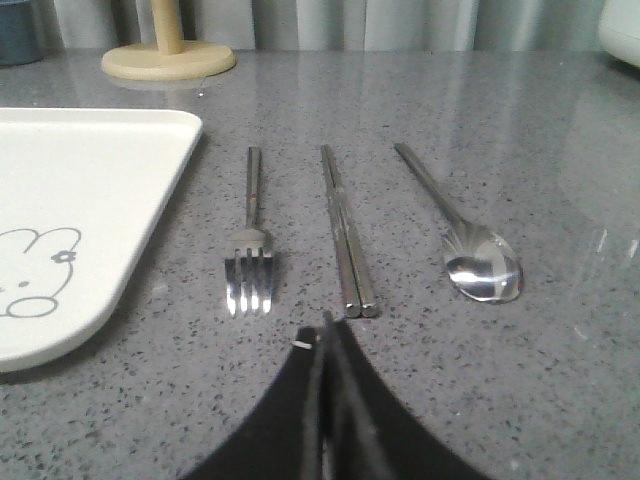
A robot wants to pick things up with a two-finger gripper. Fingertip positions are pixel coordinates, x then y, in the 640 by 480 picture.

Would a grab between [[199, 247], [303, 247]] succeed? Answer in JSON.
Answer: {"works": true}

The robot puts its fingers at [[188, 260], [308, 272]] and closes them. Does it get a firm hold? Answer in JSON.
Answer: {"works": false, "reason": "slips"}

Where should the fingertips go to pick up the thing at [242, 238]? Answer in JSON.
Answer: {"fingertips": [[191, 252], [310, 258]]}

